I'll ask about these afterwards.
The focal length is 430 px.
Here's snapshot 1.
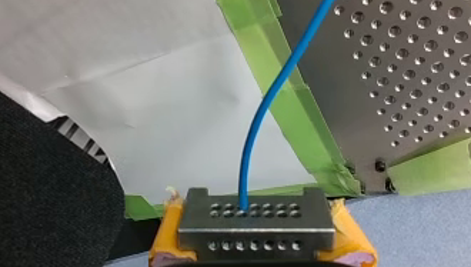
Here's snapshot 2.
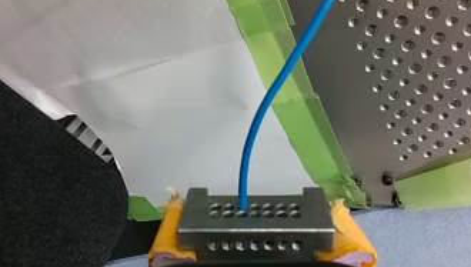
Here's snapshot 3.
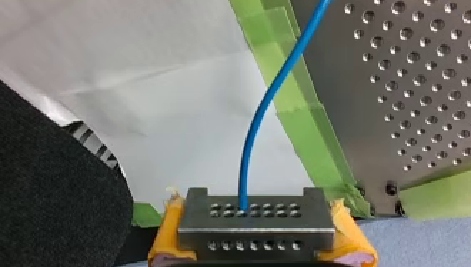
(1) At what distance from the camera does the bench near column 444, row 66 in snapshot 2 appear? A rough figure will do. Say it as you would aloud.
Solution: Thirty-one centimetres
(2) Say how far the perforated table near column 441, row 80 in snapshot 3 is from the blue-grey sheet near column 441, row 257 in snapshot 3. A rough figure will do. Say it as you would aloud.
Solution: Twenty-two centimetres
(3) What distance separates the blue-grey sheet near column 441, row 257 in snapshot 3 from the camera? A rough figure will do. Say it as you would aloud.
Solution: Forty-four centimetres
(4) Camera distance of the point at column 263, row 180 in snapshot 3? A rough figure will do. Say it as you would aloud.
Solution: Forty-six centimetres
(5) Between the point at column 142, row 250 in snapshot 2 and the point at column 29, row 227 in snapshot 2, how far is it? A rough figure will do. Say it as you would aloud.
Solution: Fifteen centimetres
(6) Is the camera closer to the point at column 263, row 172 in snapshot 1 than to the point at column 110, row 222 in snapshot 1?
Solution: Yes
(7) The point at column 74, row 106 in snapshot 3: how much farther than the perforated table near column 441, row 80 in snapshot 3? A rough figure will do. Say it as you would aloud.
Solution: Nineteen centimetres
